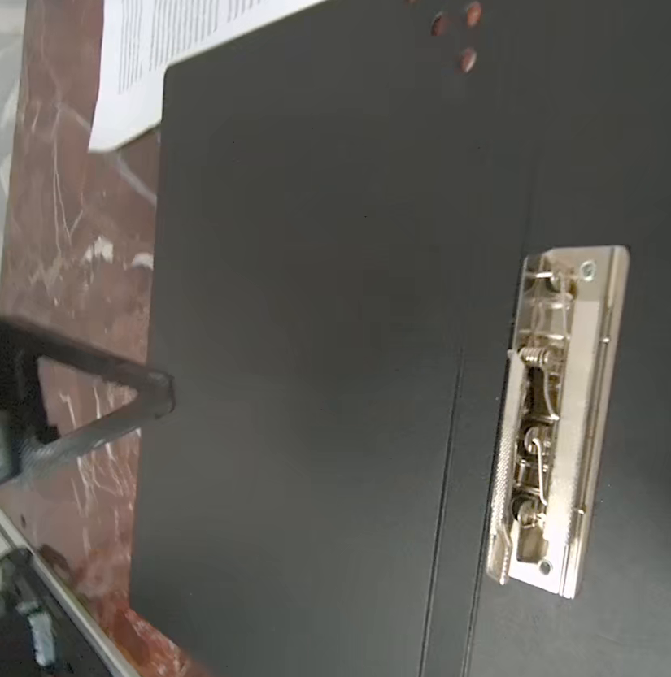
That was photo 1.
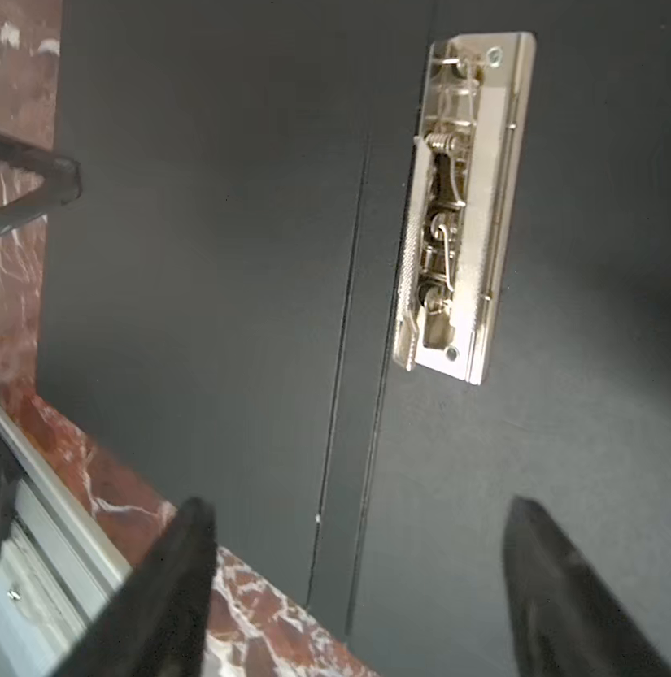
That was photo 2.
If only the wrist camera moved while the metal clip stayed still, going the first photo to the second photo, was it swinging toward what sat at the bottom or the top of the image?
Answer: the bottom
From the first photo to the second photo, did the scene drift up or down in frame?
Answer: up
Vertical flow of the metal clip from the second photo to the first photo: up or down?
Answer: down
